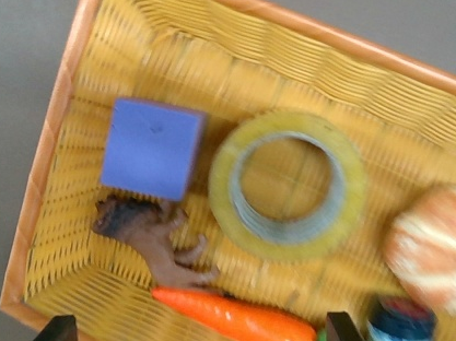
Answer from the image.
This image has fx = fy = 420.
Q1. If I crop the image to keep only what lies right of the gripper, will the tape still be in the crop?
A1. yes

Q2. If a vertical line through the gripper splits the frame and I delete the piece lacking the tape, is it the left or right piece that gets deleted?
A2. left

